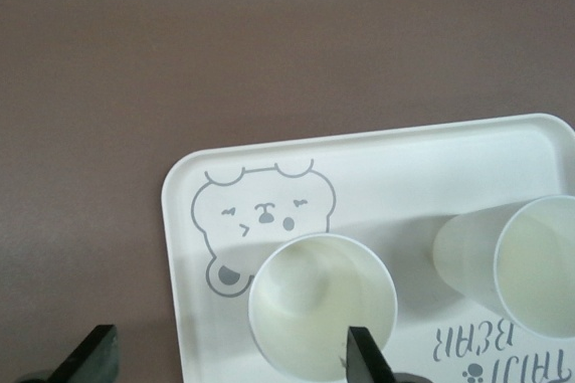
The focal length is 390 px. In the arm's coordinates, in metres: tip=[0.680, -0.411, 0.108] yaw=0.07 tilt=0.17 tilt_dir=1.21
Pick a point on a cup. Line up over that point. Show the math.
Cup: pixel (324, 285)
Going straight down, the gripper lands at: (231, 299)
Gap right in the picture ≈ 0.066 m
Gap up in the picture ≈ 0.007 m
Picture right, in the arm's axes = (cos(yaw), sin(yaw)) = (cos(0.07), sin(0.07)) = (0.998, 0.070)
Picture up, in the arm's axes = (-sin(yaw), cos(yaw)) = (-0.070, 0.998)
Move = gap right · picture right + gap up · picture up = 0.066 · (0.998, 0.070) + 0.007 · (-0.070, 0.998) = (0.065, 0.012) m
Goal = tip + move = (0.680, -0.411) + (0.065, 0.012) = (0.745, -0.399) m
Distance to move = √(0.065² + 0.012²) = 0.066 m
Lined up before moving (within 0.02 m)? 0.066 ≥ 0.02, so no
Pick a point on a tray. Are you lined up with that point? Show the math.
Tray: pixel (384, 188)
Going straight down, the gripper lands at: (231, 299)
Gap right in the picture ≈ 0.113 m
Gap up in the picture ≈ 0.076 m
Picture right, in the arm's axes = (cos(yaw), sin(yaw)) = (cos(0.07), sin(0.07)) = (0.998, 0.070)
Picture up, in the arm's axes = (-sin(yaw), cos(yaw)) = (-0.070, 0.998)
Move = gap right · picture right + gap up · picture up = 0.113 · (0.998, 0.070) + 0.076 · (-0.070, 0.998) = (0.107, 0.084) m
Goal = tip + move = (0.680, -0.411) + (0.107, 0.084) = (0.787, -0.327) m
Distance to move = √(0.107² + 0.084²) = 0.136 m
Lined up (within 0.02 m)? 0.136 ≥ 0.02, so no
